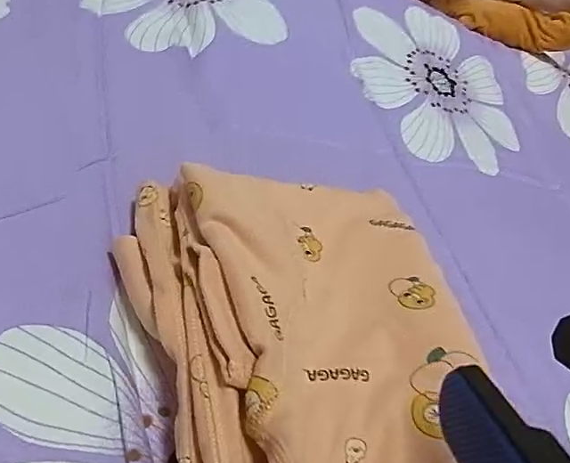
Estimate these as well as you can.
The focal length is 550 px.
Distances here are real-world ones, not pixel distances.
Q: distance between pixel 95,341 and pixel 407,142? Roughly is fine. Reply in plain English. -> 0.35m or so.
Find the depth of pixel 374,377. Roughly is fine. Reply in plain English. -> Somewhere near 0.25m.
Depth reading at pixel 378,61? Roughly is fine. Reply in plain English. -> That's 0.56m.
